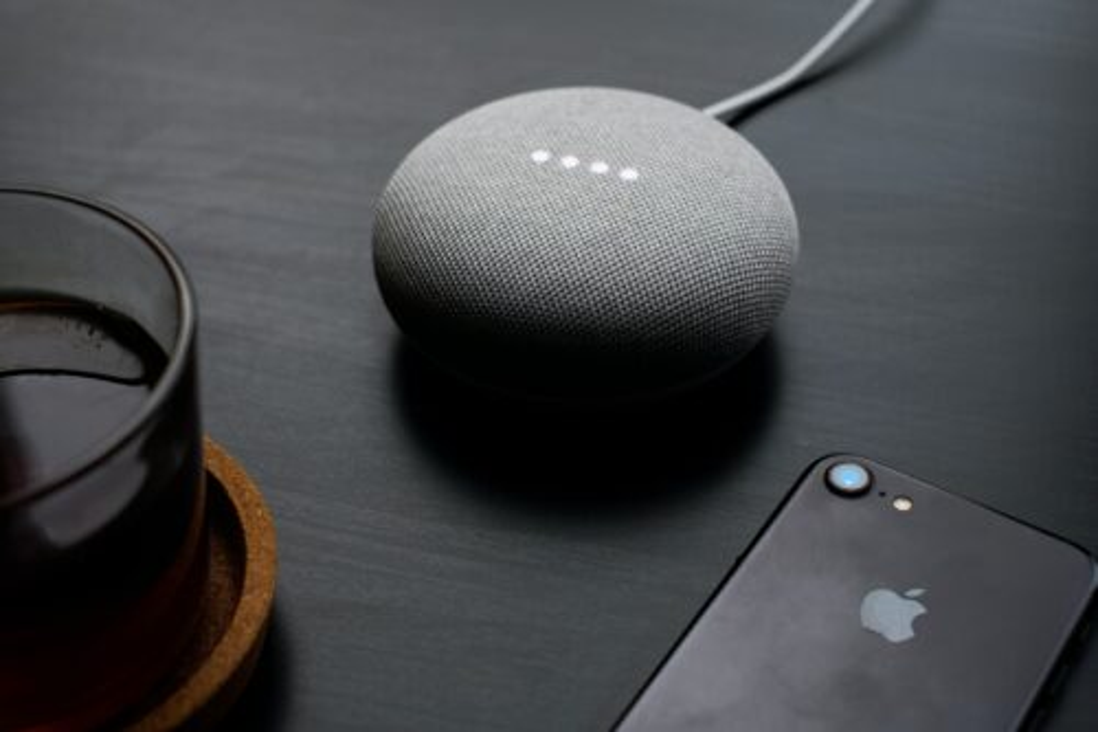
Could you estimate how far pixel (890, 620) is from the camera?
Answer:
48 cm from the camera.
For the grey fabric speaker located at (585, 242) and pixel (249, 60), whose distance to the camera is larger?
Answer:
Pixel (249, 60) is further.
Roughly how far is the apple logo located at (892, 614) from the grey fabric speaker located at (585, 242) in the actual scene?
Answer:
Around 11 cm.
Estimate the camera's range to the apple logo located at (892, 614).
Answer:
It's roughly 48 cm from the lens.
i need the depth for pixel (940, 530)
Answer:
Roughly 50 cm.
